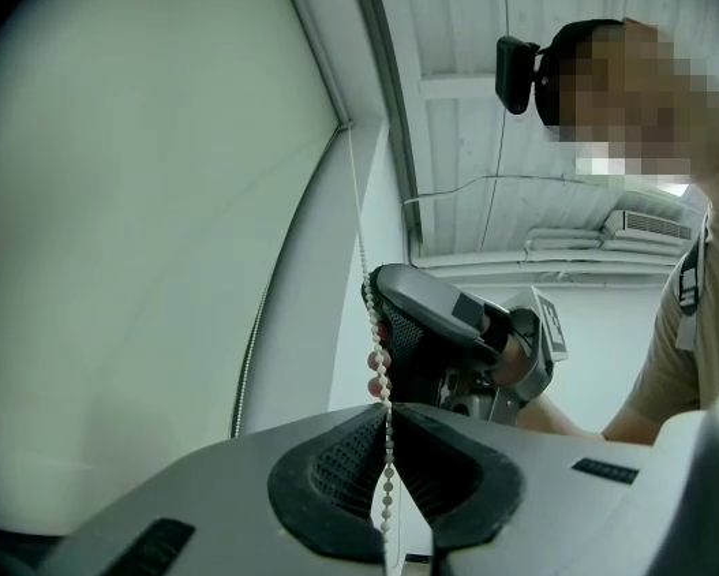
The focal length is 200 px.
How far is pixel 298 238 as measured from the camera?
525 millimetres

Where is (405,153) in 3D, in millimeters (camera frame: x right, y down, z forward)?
(301, -954, 1303)

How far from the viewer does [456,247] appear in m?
2.04

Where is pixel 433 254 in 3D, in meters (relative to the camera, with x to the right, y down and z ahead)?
(0.689, -0.325, 1.863)

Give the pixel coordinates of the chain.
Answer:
(388, 467)

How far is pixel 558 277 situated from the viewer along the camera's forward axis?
5.071 ft

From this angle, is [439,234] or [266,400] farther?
[439,234]

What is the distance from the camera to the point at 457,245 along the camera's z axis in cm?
200.0

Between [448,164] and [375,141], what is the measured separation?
2.920 ft

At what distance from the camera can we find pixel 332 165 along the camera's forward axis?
699mm

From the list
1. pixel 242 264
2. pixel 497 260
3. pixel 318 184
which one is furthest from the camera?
pixel 497 260

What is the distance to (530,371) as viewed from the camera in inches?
4.26

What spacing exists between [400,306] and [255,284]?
1.352 feet

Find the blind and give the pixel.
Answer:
[128, 229]

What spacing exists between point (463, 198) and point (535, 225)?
2.653 feet

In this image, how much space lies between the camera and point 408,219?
1.83m

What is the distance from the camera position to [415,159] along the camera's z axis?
1143 mm

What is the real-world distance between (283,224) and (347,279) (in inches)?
10.93

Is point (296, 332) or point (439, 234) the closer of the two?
point (296, 332)
